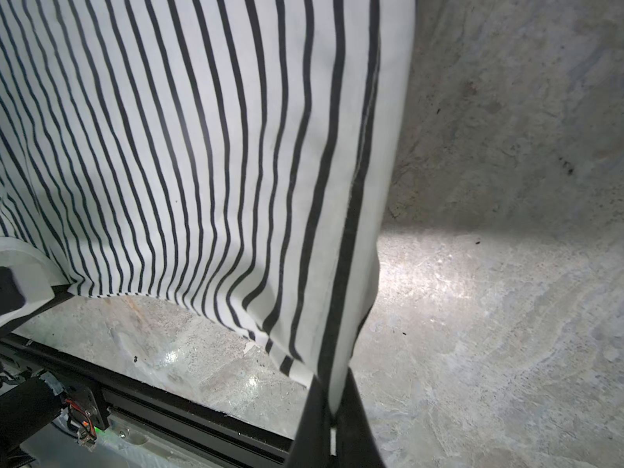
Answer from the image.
- the point at (x=483, y=394) vs the point at (x=521, y=288) depth delta (cm): 2.2
- direct distance the point at (x=521, y=288)–the point at (x=87, y=332) (cm): 41.4
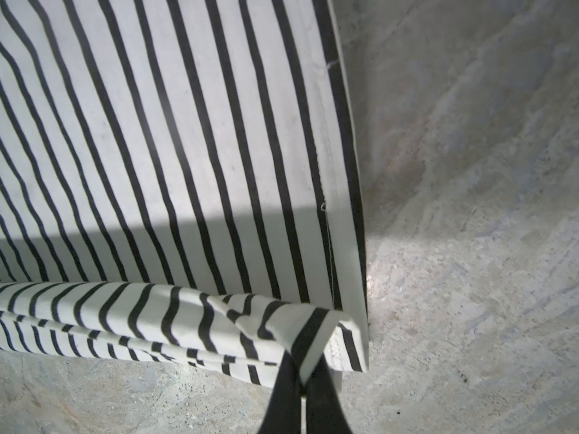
- the point at (x=57, y=345) vs the point at (x=143, y=58) depth delta (cm): 6.9
- direct distance the point at (x=402, y=93)–the point at (x=57, y=345) (cm): 27.2
